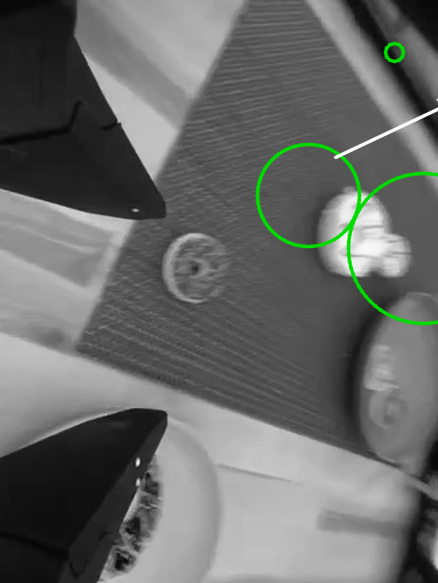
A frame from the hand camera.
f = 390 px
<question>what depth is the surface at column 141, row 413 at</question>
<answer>That's 4.2 inches.</answer>
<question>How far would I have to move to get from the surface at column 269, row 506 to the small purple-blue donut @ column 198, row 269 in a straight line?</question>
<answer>That's roughly 9.9 inches.</answer>
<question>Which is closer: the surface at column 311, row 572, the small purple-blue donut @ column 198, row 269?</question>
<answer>The small purple-blue donut @ column 198, row 269 is closer.</answer>
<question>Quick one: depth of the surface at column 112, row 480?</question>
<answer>Its depth is about 3.0 inches.</answer>
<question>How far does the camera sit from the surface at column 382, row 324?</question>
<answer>It's roughly 16.7 inches from the lens.</answer>
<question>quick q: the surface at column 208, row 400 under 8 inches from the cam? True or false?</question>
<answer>false</answer>
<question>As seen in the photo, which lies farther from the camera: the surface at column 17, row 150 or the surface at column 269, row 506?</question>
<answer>The surface at column 269, row 506.</answer>
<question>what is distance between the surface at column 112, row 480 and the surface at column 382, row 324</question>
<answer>The distance is about 15.7 inches.</answer>
